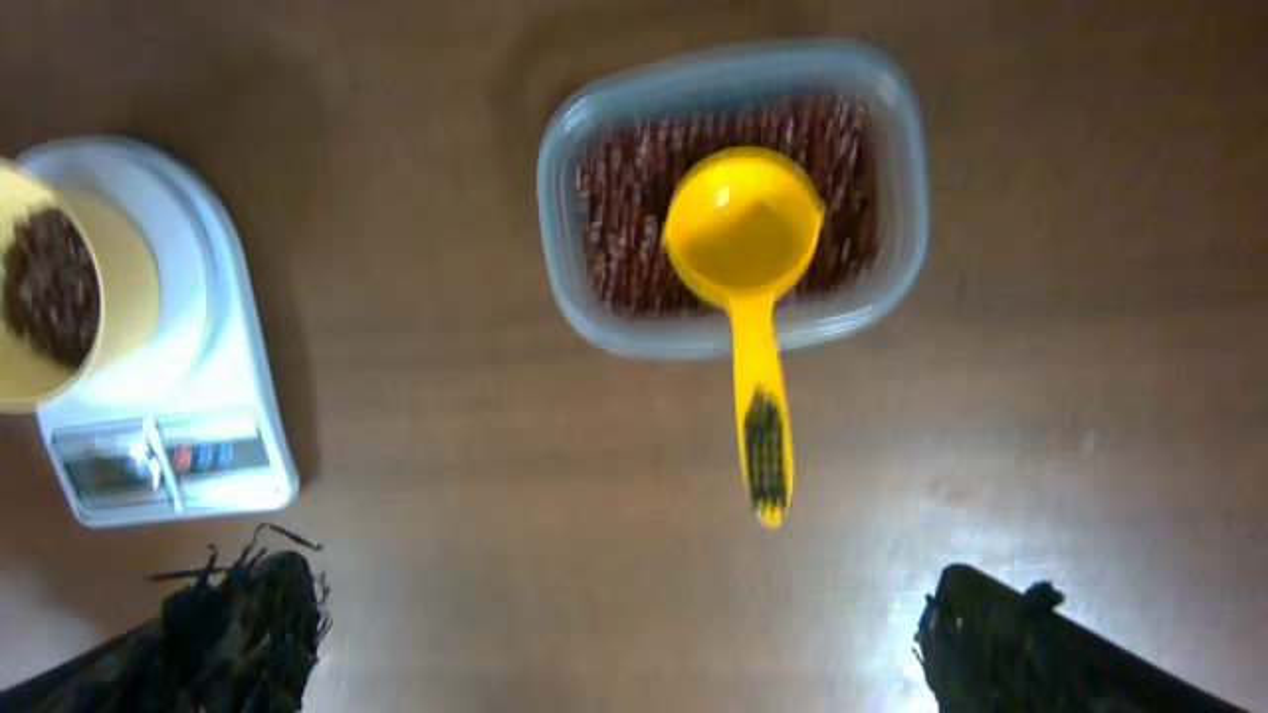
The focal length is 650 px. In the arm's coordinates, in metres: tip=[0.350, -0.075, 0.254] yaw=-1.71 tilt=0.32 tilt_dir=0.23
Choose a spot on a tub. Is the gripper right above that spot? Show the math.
Tub: pixel (902, 218)
Going straight down, the gripper lands at: (688, 358)
Error right in the image ≈ 0.090 m
Error up in the image ≈ 0.070 m
Image right, in the arm's axes = (cos(yaw), sin(yaw)) = (cos(-1.71), sin(-1.71)) = (-0.139, -0.990)
Image up, in the arm's axes = (-sin(yaw), cos(yaw)) = (0.990, -0.139)
Move = error right × image right + error up × image up = 0.090 × (-0.139, -0.990) + 0.070 × (0.990, -0.139) = (0.057, -0.099) m
Target = tip + move = (0.350, -0.075) + (0.057, -0.099) = (0.407, -0.174) m
Length of the move = √(0.057² + (-0.099)²) = 0.114 m
Lined up (within 0.02 m)? 0.114 ≥ 0.02, so no
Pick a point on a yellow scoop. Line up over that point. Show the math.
Yellow scoop: pixel (743, 236)
Going straight down, the gripper lands at: (688, 358)
Error right in the image ≈ 0.025 m
Error up in the image ≈ 0.063 m
Image right, in the arm's axes = (cos(yaw), sin(yaw)) = (cos(-1.71), sin(-1.71)) = (-0.139, -0.990)
Image up, in the arm's axes = (-sin(yaw), cos(yaw)) = (0.990, -0.139)
Move = error right × image right + error up × image up = 0.025 × (-0.139, -0.990) + 0.063 × (0.990, -0.139) = (0.059, -0.034) m
Target = tip + move = (0.350, -0.075) + (0.059, -0.034) = (0.409, -0.109) m
Length of the move = √(0.059² + (-0.034)²) = 0.068 m
Lined up before the move (within 0.02 m)? 0.068 ≥ 0.02, so no
